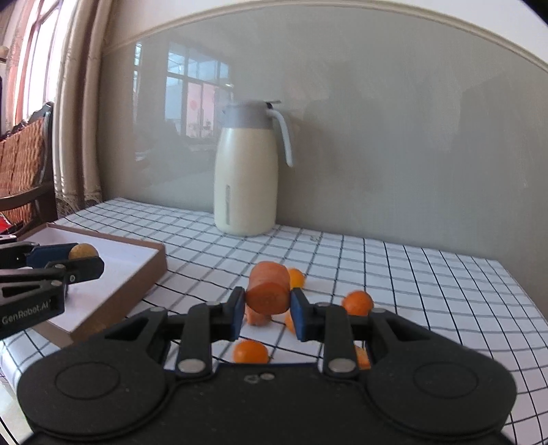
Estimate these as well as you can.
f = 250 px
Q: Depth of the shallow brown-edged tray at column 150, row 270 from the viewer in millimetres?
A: 329
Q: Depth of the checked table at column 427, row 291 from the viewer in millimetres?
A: 354
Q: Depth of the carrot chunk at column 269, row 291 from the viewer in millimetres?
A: 141
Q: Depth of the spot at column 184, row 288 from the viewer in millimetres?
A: 346
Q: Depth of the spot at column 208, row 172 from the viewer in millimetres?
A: 631
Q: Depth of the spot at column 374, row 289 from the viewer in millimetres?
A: 365
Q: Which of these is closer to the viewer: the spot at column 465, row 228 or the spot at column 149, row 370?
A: spot at column 149, row 370
